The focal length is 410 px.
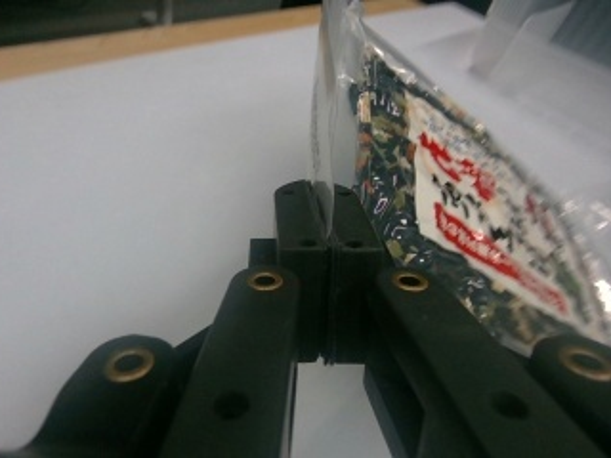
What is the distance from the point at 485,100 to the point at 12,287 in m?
0.372

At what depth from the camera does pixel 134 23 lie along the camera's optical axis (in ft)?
5.502

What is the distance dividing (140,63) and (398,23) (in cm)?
29.9

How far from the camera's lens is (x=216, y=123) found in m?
0.254

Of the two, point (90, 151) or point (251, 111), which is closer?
point (90, 151)

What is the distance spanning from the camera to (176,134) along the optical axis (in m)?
0.237

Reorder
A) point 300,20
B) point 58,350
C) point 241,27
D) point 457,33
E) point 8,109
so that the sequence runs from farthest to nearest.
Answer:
1. point 457,33
2. point 300,20
3. point 241,27
4. point 8,109
5. point 58,350

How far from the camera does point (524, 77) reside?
39.7 cm

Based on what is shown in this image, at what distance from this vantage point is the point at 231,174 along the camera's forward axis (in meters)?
0.225

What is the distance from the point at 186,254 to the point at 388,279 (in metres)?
0.123

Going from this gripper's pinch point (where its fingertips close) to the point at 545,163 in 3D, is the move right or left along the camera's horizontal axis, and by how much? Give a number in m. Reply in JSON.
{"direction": "right", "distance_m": 0.174}

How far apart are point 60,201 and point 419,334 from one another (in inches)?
7.10

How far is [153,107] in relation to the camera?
24.9 centimetres

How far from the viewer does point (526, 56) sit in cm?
38.9

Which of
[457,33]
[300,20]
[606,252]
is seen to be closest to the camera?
[606,252]

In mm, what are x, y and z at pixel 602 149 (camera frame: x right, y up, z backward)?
(248, 66, -358)

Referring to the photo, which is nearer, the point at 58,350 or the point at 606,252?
the point at 58,350

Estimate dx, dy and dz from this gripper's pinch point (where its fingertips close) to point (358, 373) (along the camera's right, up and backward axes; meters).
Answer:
(0.016, -0.051, -0.053)

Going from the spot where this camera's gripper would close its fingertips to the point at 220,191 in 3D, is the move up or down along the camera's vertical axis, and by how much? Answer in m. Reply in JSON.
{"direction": "up", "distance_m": 0.026}

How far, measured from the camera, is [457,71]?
0.399 metres

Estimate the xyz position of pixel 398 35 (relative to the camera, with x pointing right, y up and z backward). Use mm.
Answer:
(96, 202, -434)

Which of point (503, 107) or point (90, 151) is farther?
point (503, 107)

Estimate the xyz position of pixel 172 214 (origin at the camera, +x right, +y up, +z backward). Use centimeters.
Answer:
(-6.4, 0.7, -19.6)

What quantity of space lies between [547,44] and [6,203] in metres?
0.428

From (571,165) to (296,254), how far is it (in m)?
0.322

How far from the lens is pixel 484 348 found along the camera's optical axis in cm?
6.2

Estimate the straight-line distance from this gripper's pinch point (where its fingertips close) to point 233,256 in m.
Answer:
0.084
